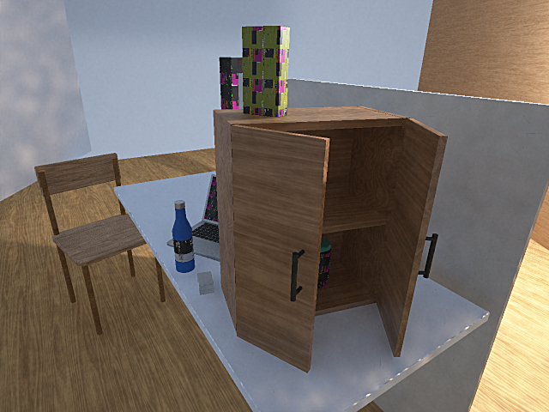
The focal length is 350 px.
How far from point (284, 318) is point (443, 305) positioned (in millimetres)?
520

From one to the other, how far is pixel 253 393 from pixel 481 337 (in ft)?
2.46

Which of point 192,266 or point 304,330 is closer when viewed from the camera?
point 304,330

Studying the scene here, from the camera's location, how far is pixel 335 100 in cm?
136.9

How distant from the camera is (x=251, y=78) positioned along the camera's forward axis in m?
0.75

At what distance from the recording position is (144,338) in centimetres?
185.2

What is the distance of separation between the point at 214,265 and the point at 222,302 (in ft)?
0.64

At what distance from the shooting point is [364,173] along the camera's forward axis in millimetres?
958

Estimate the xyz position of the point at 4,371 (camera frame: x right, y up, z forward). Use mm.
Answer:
(-1274, -780, 1644)

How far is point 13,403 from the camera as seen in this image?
1493 mm

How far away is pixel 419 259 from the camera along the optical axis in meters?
0.70

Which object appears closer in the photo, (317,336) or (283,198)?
(283,198)

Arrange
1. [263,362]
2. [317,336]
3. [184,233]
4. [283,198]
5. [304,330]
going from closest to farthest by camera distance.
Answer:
1. [283,198]
2. [304,330]
3. [263,362]
4. [317,336]
5. [184,233]

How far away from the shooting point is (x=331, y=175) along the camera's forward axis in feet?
3.33

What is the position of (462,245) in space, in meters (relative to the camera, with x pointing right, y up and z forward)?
(0.565, -0.120, 1.045)

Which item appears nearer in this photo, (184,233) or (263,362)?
(263,362)

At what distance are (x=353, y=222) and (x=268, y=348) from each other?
14.17 inches

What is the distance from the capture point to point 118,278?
2341mm

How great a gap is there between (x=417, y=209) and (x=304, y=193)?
0.815 ft

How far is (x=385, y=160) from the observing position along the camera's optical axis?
2.827 ft

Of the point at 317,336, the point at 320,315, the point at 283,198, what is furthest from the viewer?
the point at 320,315

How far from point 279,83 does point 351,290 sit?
2.010ft

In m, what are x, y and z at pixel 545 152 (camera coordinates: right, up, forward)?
(0.642, 0.127, 0.823)
